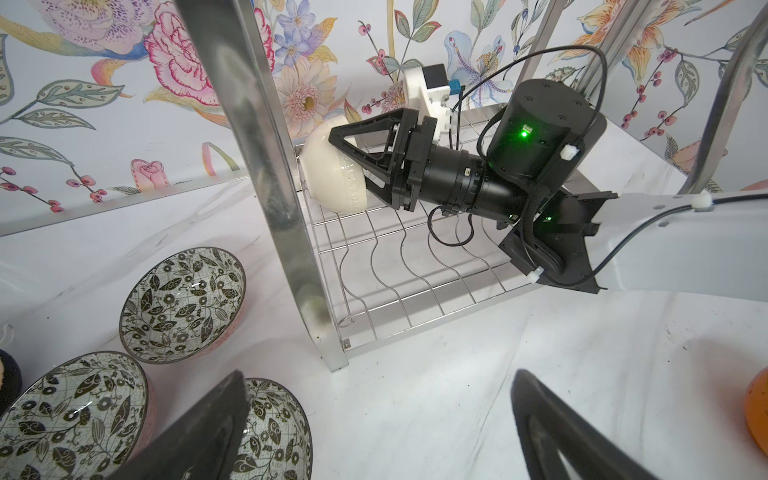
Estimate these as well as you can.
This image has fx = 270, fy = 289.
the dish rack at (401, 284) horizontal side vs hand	Right
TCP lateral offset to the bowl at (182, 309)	Left by 22.7 cm
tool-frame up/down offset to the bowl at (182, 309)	Down by 12.6 cm
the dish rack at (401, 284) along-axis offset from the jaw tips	22.3 cm
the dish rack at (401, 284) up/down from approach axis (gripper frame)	Down by 12.4 cm
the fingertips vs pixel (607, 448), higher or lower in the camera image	Higher
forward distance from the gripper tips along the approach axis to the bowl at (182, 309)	18.4 cm
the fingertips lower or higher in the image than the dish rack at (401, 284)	Lower
